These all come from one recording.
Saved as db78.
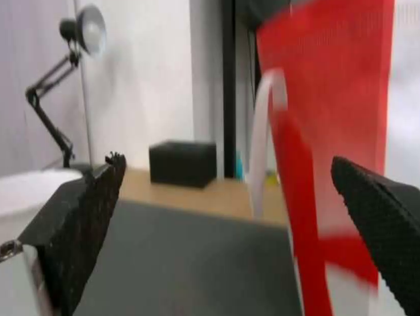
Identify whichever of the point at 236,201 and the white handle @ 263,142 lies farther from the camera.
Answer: The point at 236,201, by depth.
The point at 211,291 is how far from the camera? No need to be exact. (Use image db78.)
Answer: Around 16 inches.
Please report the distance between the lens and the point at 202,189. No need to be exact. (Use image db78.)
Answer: 31 inches, roughly.
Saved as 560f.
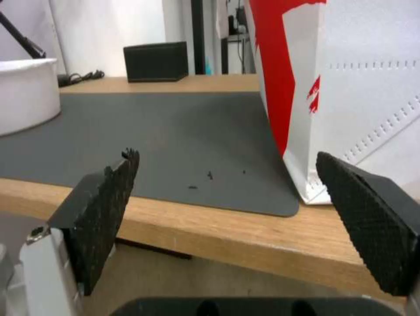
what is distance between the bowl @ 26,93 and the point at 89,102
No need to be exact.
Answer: ~7 inches
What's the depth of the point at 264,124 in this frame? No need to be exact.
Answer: 16 inches, roughly.
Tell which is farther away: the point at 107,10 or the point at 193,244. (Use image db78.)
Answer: The farther one is the point at 107,10.
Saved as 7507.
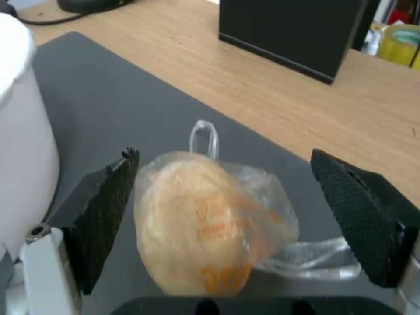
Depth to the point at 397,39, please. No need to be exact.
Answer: I'd estimate 21 inches.
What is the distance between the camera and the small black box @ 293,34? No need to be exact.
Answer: The small black box @ 293,34 sits about 12 inches away.
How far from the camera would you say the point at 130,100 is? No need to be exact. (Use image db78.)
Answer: 39 inches, roughly.
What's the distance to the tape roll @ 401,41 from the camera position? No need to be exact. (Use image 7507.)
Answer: Somewhere near 21 inches.
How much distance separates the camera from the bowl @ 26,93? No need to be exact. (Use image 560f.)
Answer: 18 inches, roughly.
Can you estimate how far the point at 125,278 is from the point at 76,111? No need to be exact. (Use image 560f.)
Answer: Looks like 36 inches.
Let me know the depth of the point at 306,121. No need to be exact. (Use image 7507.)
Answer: 10 inches from the camera.
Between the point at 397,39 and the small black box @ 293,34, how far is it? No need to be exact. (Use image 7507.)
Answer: They're about 17 inches apart.
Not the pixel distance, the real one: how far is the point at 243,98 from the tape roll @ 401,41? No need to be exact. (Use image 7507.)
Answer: ~21 inches
